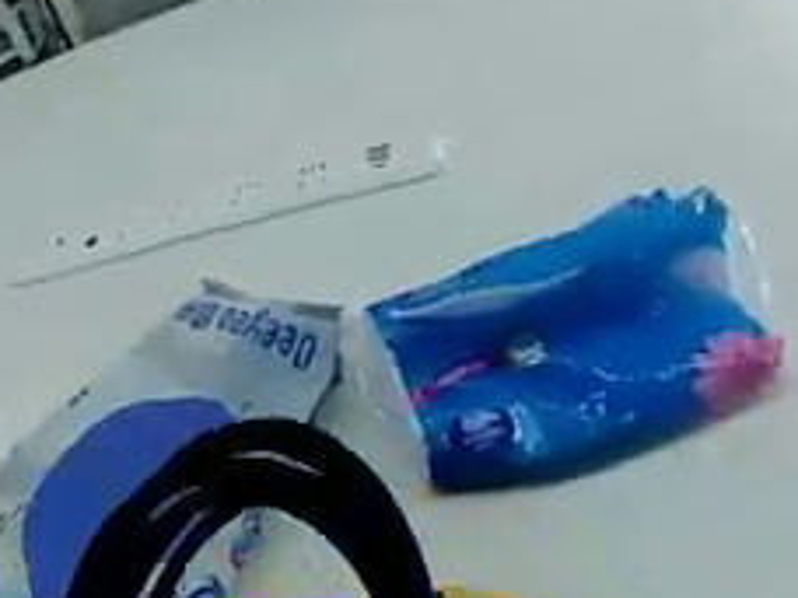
How much distance separates the camera from the power strip seen at (x=243, y=208)? Tell me briefly. Answer: Maybe 46 centimeters.
How wide does the blue pouch seen at (x=579, y=337) measure? Answer in a sentence. Answer: My estimate is 8 centimeters.
i need the depth for the blue pouch seen at (x=579, y=337)
Tell me briefly. Answer: Estimated at 26 centimeters.
